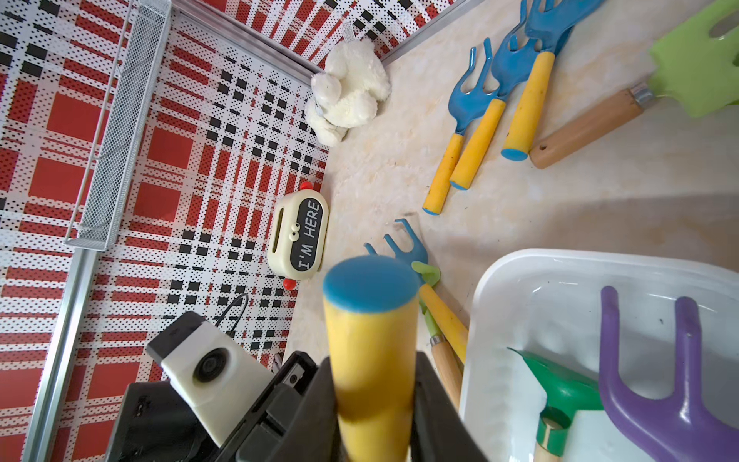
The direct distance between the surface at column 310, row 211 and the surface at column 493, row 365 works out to 47.6 cm.
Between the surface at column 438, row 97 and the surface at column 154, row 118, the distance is 59.5 cm.
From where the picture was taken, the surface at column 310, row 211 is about 60.4 cm away.
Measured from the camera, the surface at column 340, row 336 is 6.9 cm away.
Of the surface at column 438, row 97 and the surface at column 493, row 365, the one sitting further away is the surface at column 438, row 97.
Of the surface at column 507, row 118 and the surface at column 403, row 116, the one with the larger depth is the surface at column 403, row 116.
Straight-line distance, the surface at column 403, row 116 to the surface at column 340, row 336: 46.1 cm.
